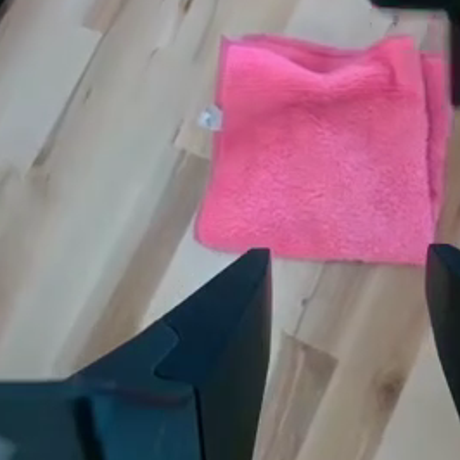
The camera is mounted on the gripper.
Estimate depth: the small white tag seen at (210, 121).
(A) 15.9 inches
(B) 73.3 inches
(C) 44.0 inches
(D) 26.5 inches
(A) 15.9 inches
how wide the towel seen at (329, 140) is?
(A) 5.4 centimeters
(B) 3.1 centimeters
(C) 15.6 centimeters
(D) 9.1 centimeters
(C) 15.6 centimeters
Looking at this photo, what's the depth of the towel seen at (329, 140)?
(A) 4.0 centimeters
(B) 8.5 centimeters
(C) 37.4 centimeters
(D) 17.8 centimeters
(C) 37.4 centimeters
